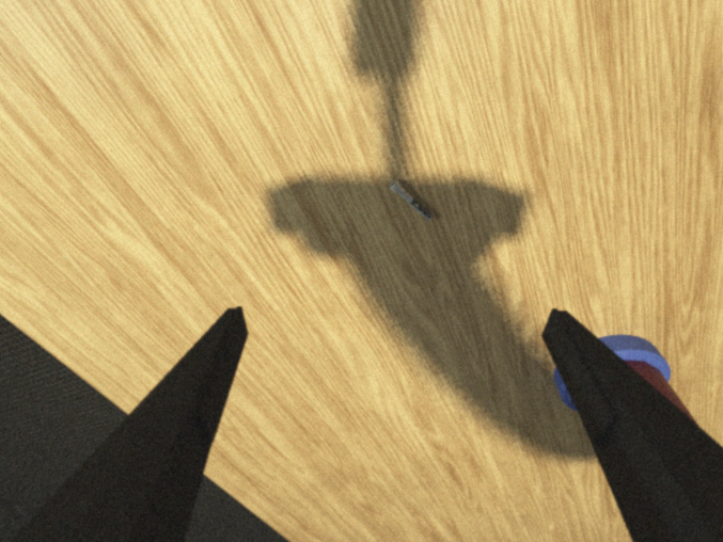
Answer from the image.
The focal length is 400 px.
I want to know how far the bolt located at x=409, y=198 is from the camera. I need it in cm. Answer in JSON.
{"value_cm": 26.4}

Which of the point at x=258, y=521 or the point at x=580, y=33 is the shorter distance from the camera? Answer in JSON.
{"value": "point at x=580, y=33"}

distance camera the point at x=4, y=57
I need it in cm. Answer in JSON.
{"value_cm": 22.8}

Estimate how far from the lens the point at x=483, y=105 is. I need it in cm. Answer in JSON.
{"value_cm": 23.3}

Taking 60 centimeters as the threshold, is the point at x=364, y=433 beyond it from the camera? Answer in JSON.
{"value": false}

